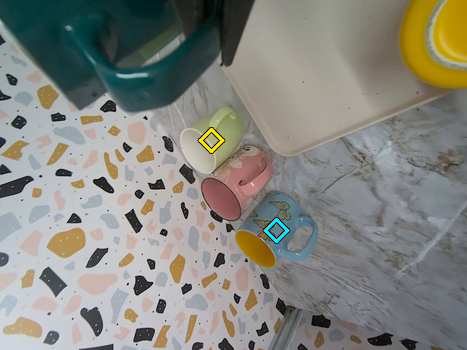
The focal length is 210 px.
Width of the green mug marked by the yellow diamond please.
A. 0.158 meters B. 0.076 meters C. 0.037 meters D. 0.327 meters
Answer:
B
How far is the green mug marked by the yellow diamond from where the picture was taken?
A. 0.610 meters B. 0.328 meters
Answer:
B
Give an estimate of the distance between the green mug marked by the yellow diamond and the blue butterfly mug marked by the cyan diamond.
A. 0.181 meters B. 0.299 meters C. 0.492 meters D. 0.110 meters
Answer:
A
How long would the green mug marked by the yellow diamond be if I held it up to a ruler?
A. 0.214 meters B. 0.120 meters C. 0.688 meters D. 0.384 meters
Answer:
B
